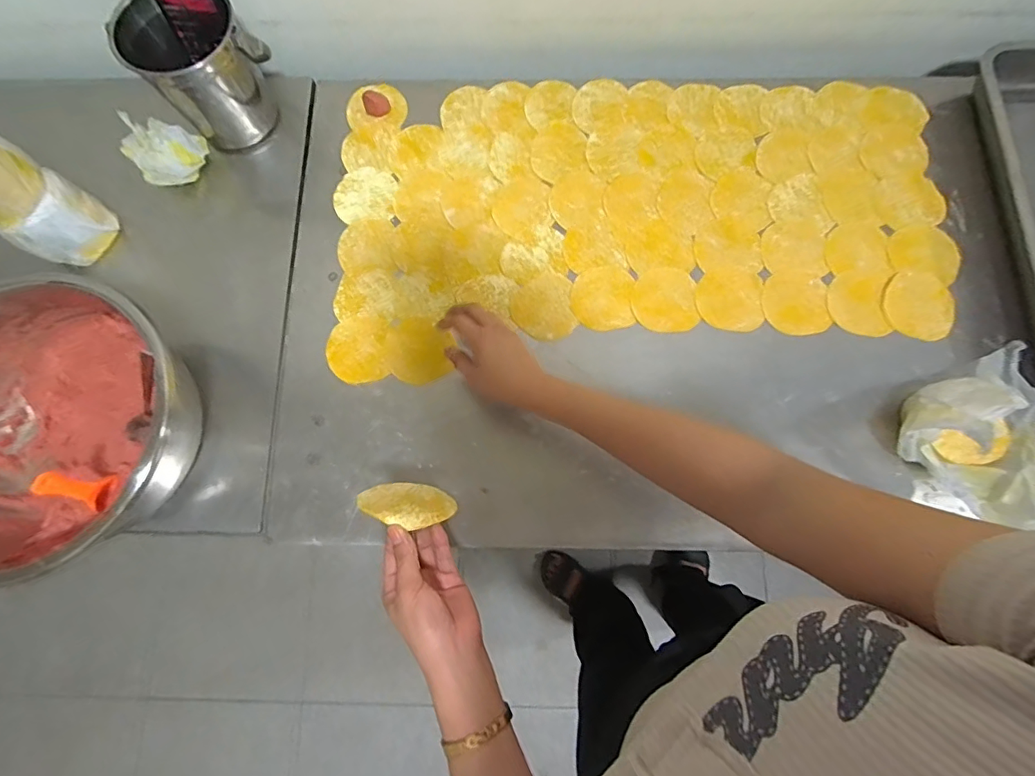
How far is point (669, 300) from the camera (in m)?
0.60
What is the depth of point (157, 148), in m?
0.59
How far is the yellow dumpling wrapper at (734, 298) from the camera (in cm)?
59.6
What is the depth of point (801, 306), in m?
0.58
